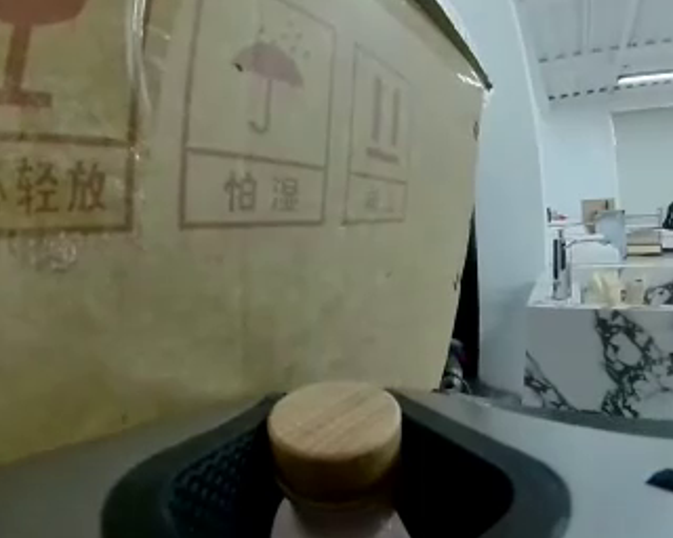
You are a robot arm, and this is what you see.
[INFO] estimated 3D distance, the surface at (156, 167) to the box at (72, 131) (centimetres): 2.1
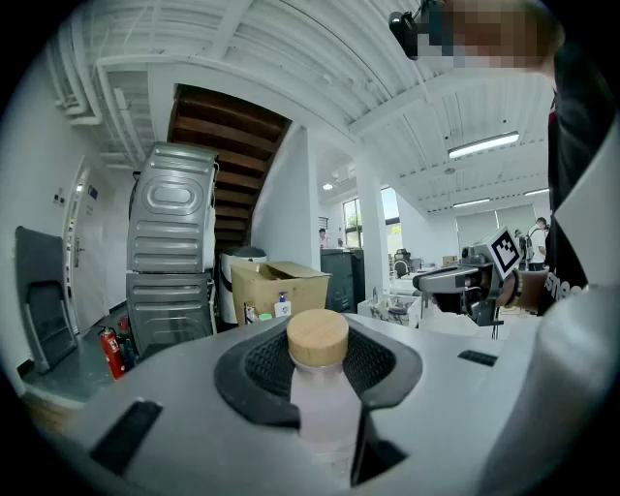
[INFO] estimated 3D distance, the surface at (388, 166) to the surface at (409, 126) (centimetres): 106.3
